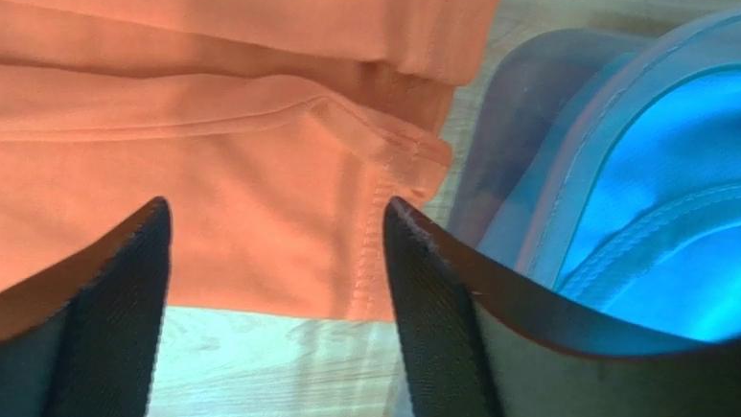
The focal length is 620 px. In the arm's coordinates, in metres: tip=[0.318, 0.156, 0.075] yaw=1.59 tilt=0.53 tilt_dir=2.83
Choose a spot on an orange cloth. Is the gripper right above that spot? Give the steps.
Orange cloth: at (57, 4)
Spot straight below the gripper: (248, 116)
Offset right in the picture ≈ -0.054 m
Offset up in the picture ≈ 0.040 m
Picture right, in the arm's axes = (cos(yaw), sin(yaw)) = (cos(1.59), sin(1.59)) = (-0.019, 1.000)
Picture up, in the arm's axes = (-sin(yaw), cos(yaw)) = (-1.000, -0.019)
Move = offset right * picture right + offset up * picture up = -0.054 * (-0.019, 1.000) + 0.040 * (-1.000, -0.019) = (-0.039, -0.055) m
Target = tip + move = (0.318, 0.156) + (-0.039, -0.055) = (0.279, 0.101) m
Length of the move = sqrt((-0.039)^2 + (-0.055)^2) = 0.067 m
Lined up (within 0.02 m)? 0.067 >= 0.02, so no
